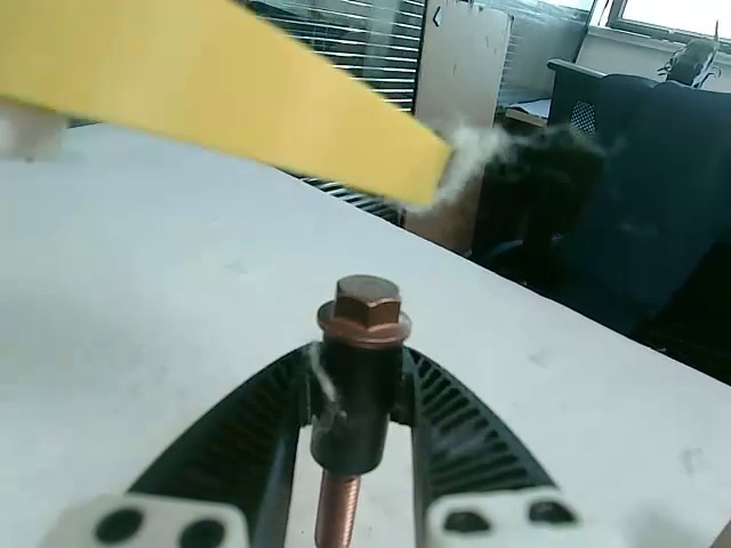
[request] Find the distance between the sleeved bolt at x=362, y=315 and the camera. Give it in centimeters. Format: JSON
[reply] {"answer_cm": 12.5}
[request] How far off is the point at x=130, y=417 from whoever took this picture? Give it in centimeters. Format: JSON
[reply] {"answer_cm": 28.0}
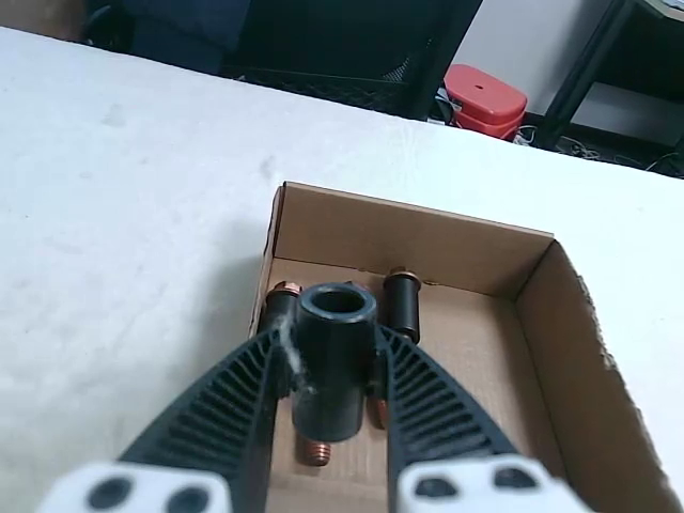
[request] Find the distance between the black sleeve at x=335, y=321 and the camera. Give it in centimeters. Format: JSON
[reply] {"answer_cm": 11.6}
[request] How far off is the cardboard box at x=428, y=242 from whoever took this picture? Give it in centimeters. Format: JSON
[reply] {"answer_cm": 27.5}
